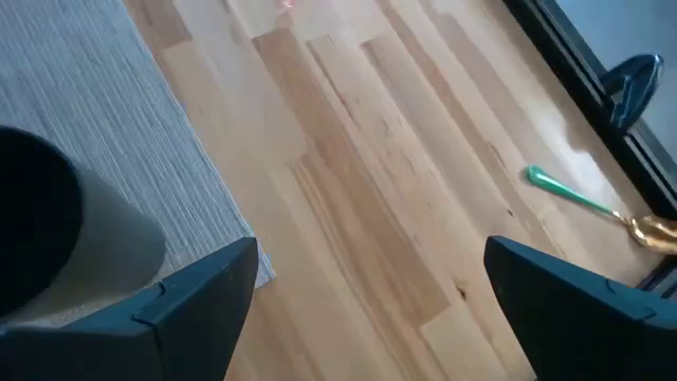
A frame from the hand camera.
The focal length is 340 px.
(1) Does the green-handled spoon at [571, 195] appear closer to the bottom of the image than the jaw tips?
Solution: no
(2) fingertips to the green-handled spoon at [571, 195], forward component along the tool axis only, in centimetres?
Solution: 21.5 cm
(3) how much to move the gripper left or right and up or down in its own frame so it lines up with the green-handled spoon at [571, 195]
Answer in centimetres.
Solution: right: 21.1 cm and down: 6.4 cm
